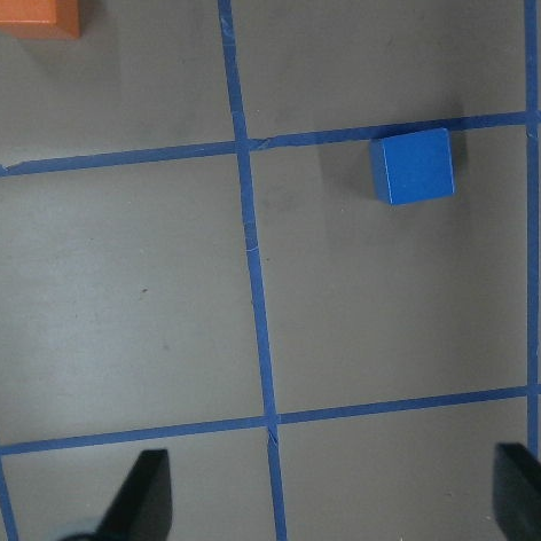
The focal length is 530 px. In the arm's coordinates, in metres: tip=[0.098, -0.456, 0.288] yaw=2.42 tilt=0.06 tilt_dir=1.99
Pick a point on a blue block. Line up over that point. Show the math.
Blue block: pixel (413, 163)
Going straight down, the gripper lands at: (287, 291)
Gap right in the image: about 0.092 m
Gap up in the image: about 0.102 m
Image right, in the arm's axes = (cos(yaw), sin(yaw)) = (cos(2.42), sin(2.42)) = (-0.751, 0.661)
Image up, in the arm's axes = (-sin(yaw), cos(yaw)) = (-0.661, -0.751)
Move = gap right * image right + gap up * image up = 0.092 * (-0.751, 0.661) + 0.102 * (-0.661, -0.751) = (-0.137, -0.016) m
Goal = tip + move = (0.098, -0.456) + (-0.137, -0.016) = (-0.039, -0.472) m
Length of the move = sqrt((-0.137)^2 + (-0.016)^2) = 0.138 m
Lined up before moving (within 0.02 m)? 0.138 >= 0.02, so no
